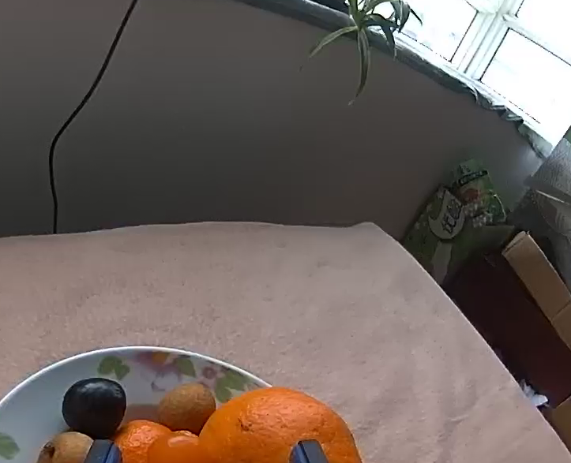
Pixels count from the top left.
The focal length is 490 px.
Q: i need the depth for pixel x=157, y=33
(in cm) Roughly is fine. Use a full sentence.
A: The camera sees pixel x=157, y=33 at a depth of 40 centimeters.
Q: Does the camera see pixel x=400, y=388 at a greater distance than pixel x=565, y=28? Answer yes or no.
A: No
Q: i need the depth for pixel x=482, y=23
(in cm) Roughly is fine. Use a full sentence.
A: Pixel x=482, y=23 has a depth from the camera of 187 centimeters.
